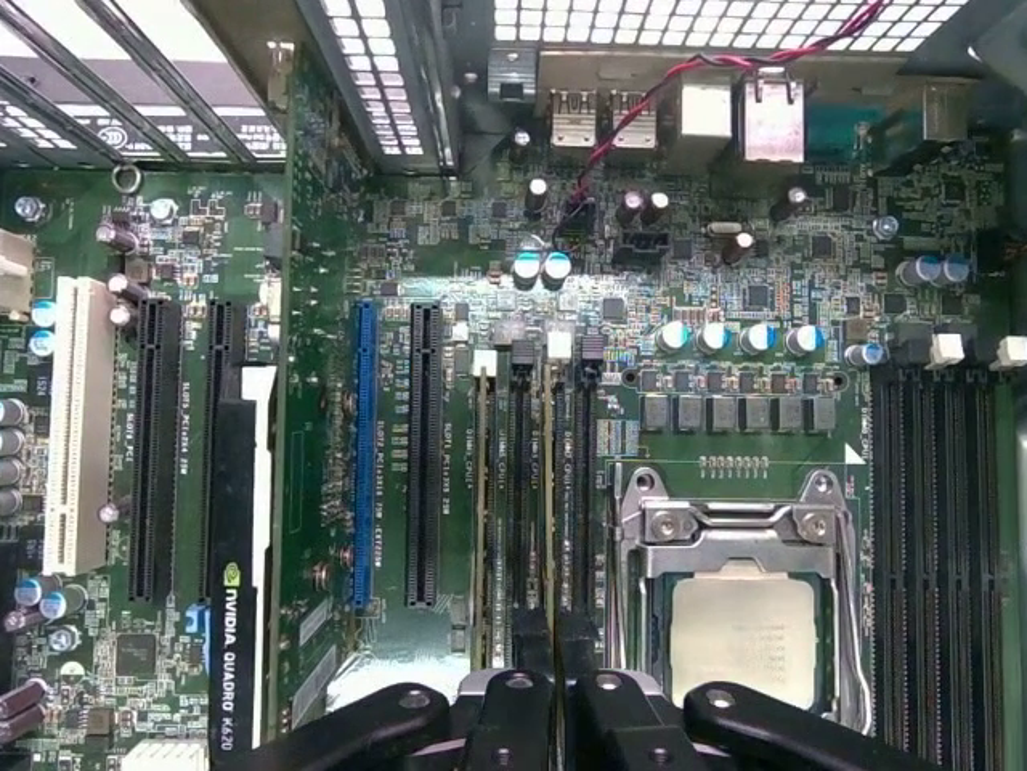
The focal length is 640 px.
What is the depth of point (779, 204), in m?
0.197
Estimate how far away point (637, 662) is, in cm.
19.0
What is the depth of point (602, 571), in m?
0.194
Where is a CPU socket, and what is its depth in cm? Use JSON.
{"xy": [740, 633], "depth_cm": 18.7}
